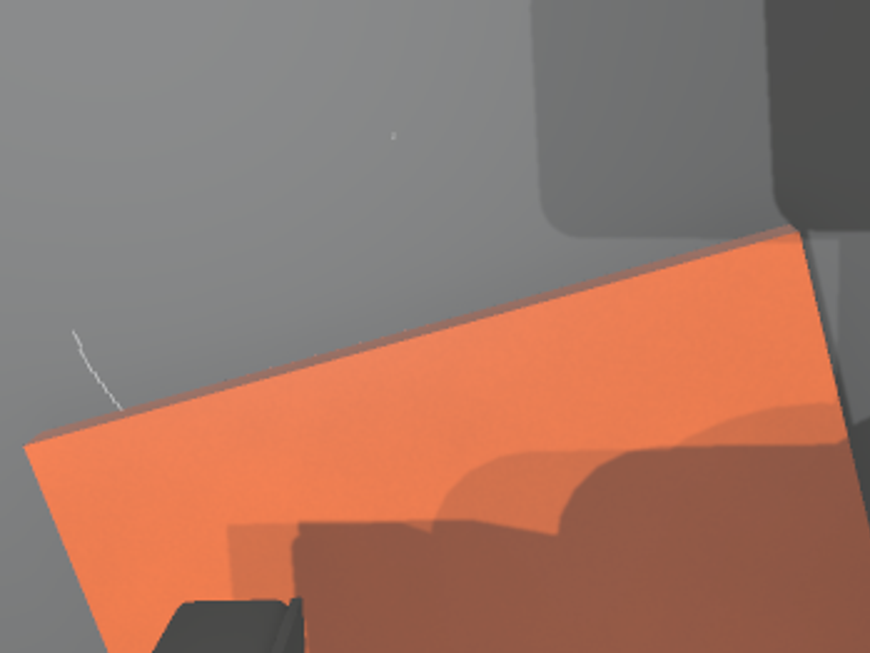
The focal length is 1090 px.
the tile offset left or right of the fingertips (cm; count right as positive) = -0.6
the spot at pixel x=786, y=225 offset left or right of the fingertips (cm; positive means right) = 2.8
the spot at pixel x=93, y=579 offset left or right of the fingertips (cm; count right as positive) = -6.9
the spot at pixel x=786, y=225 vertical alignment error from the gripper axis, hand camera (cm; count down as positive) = -4.7
